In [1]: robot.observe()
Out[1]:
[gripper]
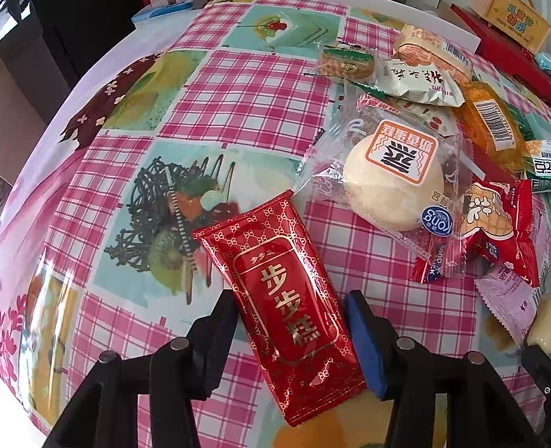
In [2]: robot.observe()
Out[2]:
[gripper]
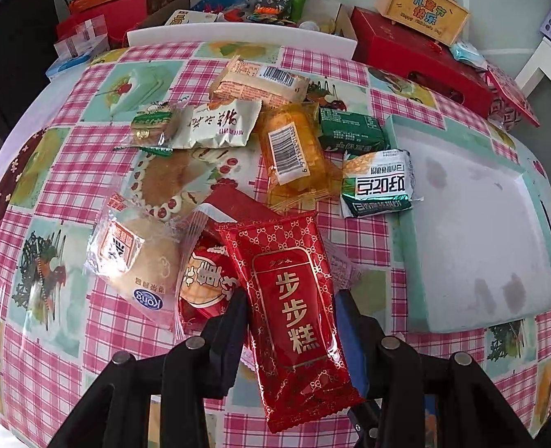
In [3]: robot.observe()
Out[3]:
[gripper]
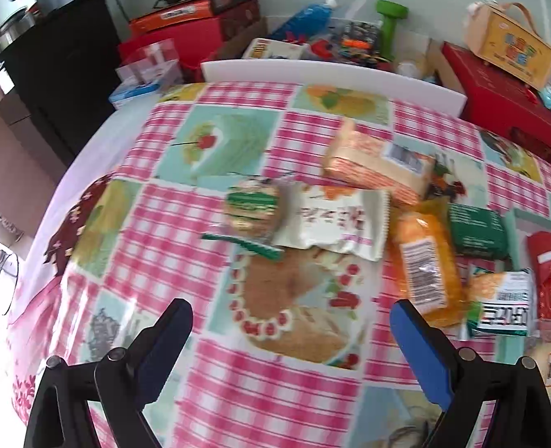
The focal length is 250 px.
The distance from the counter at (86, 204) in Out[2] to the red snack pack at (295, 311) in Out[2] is 0.217 metres.
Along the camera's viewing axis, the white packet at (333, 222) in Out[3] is 0.187 metres out.
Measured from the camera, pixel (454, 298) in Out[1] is 0.106 metres away.
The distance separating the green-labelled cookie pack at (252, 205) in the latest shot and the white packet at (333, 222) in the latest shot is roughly 0.065 metres.
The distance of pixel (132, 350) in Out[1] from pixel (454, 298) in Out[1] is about 0.170 metres.
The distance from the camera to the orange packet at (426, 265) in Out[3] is 0.147 metres.
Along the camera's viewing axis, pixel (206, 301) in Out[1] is 0.111 metres out.
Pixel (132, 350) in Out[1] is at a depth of 0.100 metres.
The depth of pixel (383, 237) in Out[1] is 0.121 metres.
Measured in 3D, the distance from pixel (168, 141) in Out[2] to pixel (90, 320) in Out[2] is 0.174 metres.
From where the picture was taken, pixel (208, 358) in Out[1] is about 0.069 metres away.
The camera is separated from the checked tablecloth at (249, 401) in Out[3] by 0.148 metres.
